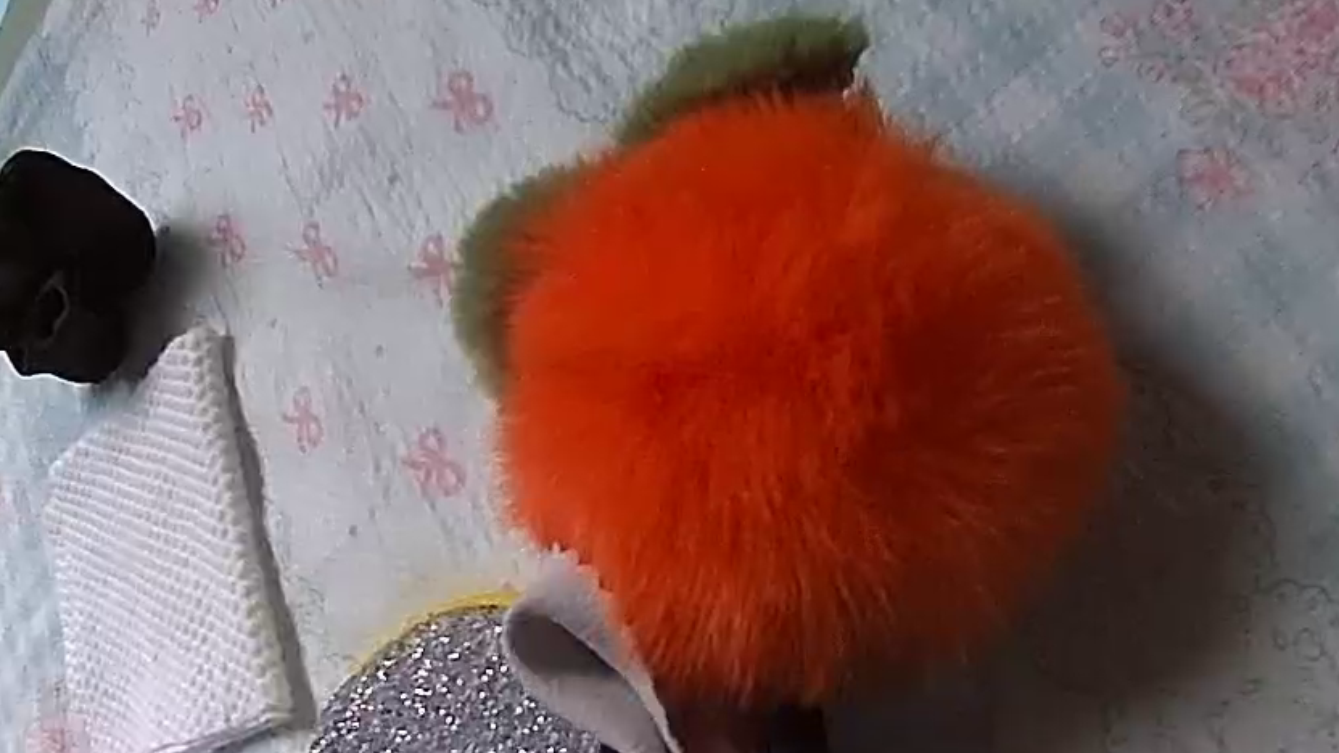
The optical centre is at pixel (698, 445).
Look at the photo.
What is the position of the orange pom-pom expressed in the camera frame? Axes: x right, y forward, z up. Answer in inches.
(0.4, 3.5, 0.3)
